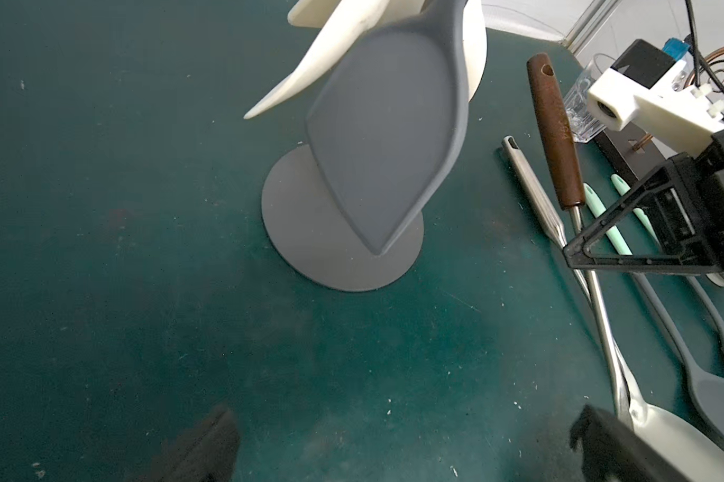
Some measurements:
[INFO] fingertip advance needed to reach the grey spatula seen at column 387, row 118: 10.3cm.
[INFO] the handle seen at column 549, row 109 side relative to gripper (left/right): Right.
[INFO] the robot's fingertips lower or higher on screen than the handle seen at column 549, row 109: Lower.
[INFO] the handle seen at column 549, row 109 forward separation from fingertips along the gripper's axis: 21.7cm.
